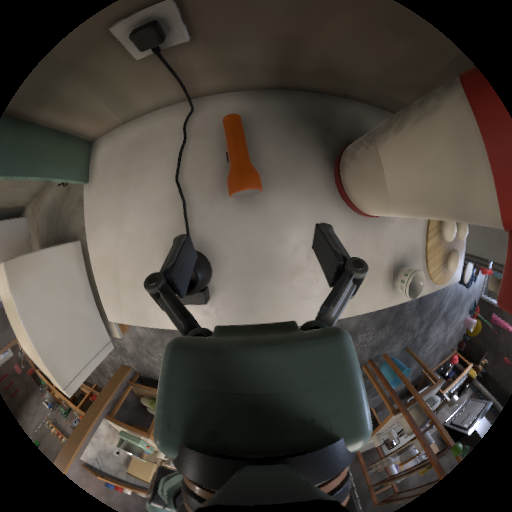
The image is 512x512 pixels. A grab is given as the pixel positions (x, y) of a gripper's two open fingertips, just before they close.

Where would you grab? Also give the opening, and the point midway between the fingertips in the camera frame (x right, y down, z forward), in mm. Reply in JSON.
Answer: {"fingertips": [[400, 298], [414, 263]], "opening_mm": 88, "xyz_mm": [349, 58, 292]}

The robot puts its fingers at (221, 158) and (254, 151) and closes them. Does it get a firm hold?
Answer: Yes

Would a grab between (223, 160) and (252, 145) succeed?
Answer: Yes

